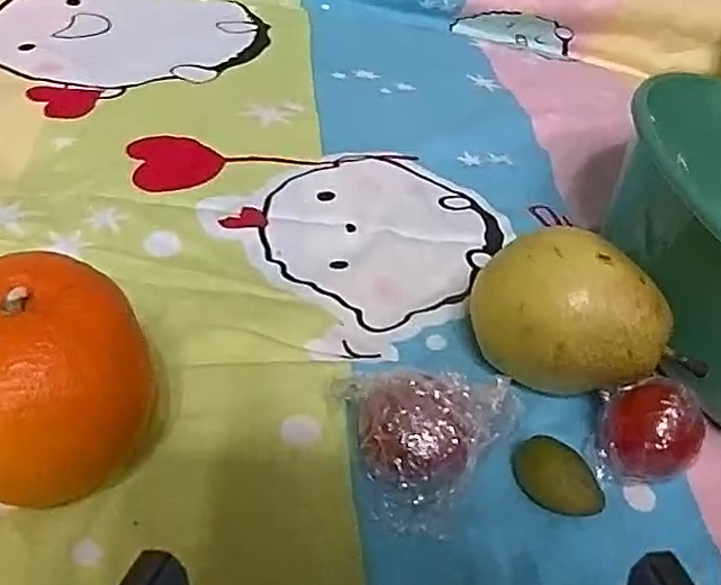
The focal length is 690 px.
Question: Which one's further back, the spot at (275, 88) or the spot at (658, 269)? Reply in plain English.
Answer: Comparing the spot at (658, 269) and the spot at (275, 88), the more distant object is the spot at (275, 88).

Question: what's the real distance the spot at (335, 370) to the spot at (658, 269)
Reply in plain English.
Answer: From the spot at (335, 370) to the spot at (658, 269) it is 12.1 centimetres.

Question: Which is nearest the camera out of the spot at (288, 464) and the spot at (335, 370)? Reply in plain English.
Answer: Of the spot at (288, 464) and the spot at (335, 370), the shallower in depth is the spot at (288, 464).

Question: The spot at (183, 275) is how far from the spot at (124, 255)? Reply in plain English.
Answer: The 3D distance between the spot at (124, 255) and the spot at (183, 275) comes to 2.3 centimetres.

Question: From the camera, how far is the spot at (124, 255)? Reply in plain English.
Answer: The z-distance from the camera to the spot at (124, 255) is 22.8 centimetres.

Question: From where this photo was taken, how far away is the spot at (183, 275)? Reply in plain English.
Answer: In this image, the depth of the spot at (183, 275) is roughly 22.8 centimetres.

